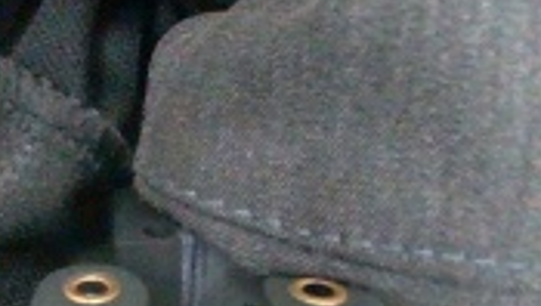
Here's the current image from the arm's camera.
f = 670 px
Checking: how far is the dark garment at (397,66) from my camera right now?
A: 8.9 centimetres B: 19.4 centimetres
A: 8.9 centimetres
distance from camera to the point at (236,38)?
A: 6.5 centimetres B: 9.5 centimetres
B: 9.5 centimetres
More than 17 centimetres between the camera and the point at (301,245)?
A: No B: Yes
A: No
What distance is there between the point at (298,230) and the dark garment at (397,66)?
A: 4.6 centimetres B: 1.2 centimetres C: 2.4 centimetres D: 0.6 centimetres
C: 2.4 centimetres
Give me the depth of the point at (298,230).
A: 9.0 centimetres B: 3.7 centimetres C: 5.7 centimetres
A: 9.0 centimetres
